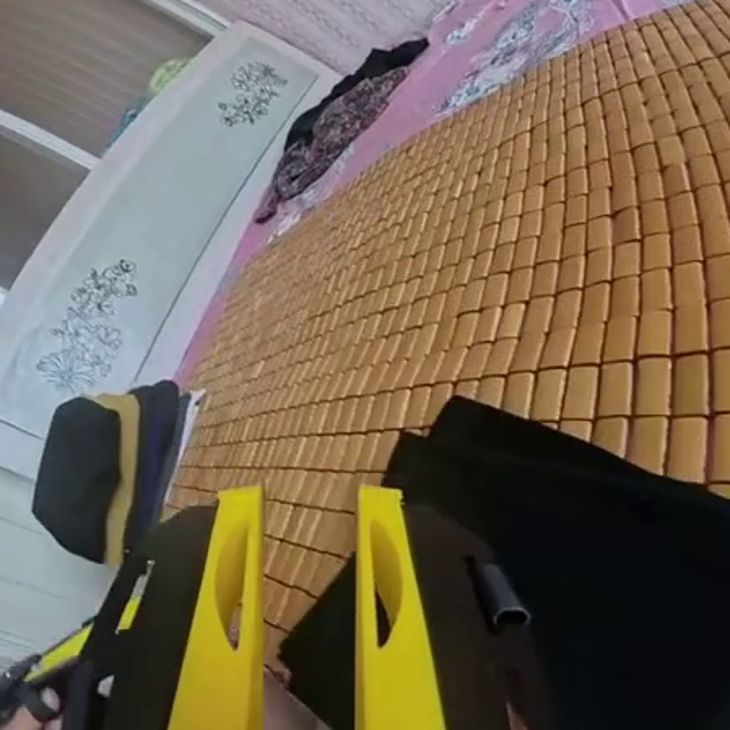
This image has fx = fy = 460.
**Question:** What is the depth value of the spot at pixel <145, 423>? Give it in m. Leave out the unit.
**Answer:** 0.894

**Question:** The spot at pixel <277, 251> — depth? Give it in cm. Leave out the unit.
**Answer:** 125.2

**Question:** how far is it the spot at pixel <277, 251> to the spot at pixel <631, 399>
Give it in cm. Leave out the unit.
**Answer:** 109.8

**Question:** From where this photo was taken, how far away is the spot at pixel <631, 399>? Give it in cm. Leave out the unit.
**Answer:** 29.3

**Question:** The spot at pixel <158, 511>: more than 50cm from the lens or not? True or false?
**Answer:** True.

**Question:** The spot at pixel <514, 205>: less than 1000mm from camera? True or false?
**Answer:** True.

